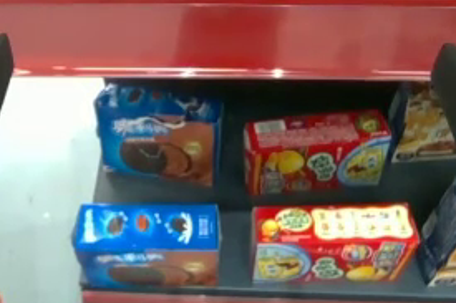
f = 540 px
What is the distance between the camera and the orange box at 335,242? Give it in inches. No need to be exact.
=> about 18 in
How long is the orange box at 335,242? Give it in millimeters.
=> about 142 mm
